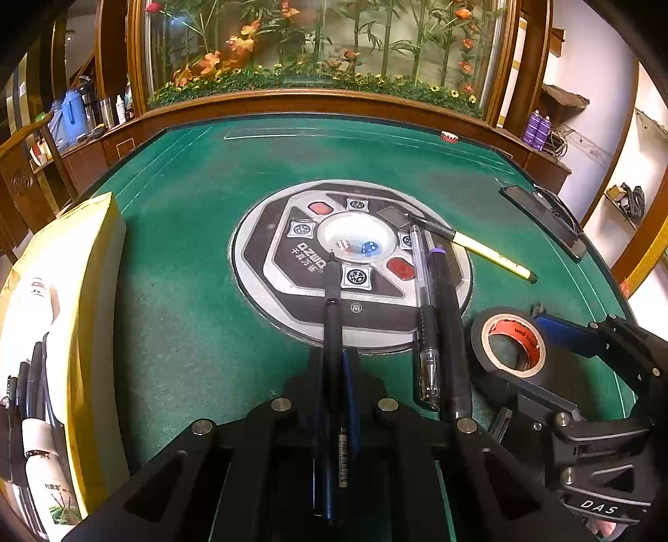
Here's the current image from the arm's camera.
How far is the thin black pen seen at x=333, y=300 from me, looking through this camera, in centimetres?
15.4
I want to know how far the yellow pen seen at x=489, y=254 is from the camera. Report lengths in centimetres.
19.4
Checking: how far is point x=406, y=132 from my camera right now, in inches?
17.1
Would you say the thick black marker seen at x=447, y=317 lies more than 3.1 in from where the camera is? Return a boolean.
True
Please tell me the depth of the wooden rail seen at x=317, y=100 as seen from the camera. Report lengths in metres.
0.899
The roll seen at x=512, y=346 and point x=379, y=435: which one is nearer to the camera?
point x=379, y=435
